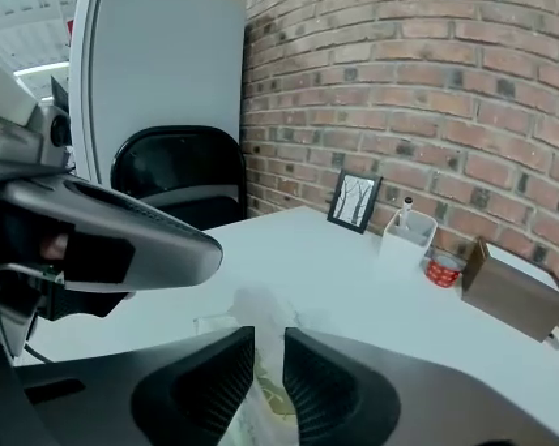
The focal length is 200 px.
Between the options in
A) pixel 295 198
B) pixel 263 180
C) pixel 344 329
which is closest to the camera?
pixel 344 329

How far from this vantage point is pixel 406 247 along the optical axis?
1.120ft

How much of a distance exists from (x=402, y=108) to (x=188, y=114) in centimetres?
59.9

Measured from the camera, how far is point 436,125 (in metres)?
0.341

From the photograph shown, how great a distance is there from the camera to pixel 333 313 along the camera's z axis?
0.255 meters

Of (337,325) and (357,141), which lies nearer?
(337,325)

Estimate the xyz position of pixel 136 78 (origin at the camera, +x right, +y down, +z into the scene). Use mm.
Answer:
(-391, -409, 406)

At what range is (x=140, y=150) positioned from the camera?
458 millimetres

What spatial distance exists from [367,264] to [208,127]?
1.950ft

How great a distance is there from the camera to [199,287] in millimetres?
281

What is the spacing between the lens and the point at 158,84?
454mm

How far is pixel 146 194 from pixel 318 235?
0.494 m

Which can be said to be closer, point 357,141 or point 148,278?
point 148,278

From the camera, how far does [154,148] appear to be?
0.483 metres

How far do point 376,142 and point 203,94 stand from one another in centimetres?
54.5

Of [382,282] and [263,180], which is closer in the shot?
[382,282]

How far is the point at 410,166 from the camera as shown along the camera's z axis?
0.406 metres

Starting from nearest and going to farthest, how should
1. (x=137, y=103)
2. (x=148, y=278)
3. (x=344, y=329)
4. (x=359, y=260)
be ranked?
(x=148, y=278) < (x=344, y=329) < (x=359, y=260) < (x=137, y=103)

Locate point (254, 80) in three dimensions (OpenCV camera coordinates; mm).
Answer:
(-96, -566, 685)

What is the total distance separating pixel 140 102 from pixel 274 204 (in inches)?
22.37

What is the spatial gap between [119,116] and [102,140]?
0.079m

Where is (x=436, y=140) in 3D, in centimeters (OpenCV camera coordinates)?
(34.1, -18.4, 35.0)

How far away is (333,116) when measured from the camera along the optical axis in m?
0.512
